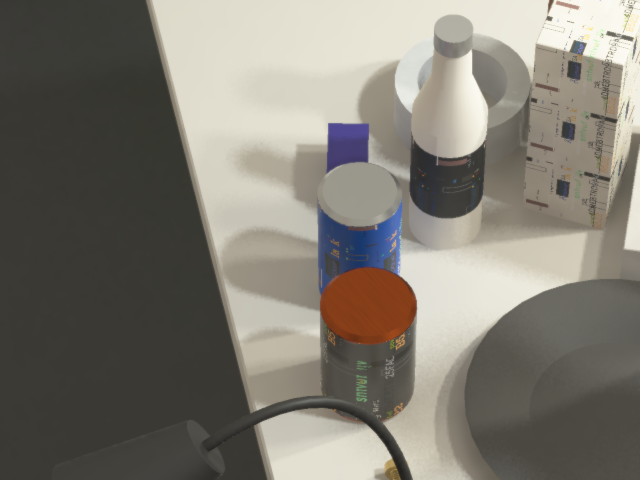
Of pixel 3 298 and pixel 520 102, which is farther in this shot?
pixel 3 298

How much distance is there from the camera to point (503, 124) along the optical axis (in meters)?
2.25

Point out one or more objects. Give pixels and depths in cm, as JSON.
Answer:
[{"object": "box", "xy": [582, 108], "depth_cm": 212.9}, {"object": "bottle", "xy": [448, 143], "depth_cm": 211.7}]

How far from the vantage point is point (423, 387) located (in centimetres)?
213.1

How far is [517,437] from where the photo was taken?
6.855ft

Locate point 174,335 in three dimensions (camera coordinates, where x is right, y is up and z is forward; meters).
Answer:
(-0.158, -0.104, 2.929)

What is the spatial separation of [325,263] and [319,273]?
1.13 inches

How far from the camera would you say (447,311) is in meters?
2.18

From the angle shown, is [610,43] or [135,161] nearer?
[610,43]

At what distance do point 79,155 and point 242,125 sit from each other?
81.3 centimetres

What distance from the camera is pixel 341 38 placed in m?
2.37

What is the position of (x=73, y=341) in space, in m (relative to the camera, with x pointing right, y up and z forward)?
(-0.267, -0.110, 2.924)

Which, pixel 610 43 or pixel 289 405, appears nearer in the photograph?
pixel 289 405

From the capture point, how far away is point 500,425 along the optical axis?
6.863 feet

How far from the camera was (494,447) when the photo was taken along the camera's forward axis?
6.802ft

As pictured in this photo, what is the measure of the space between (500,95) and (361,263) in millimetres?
269

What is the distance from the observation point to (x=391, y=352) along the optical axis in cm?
204.2

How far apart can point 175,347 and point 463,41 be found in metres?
0.94
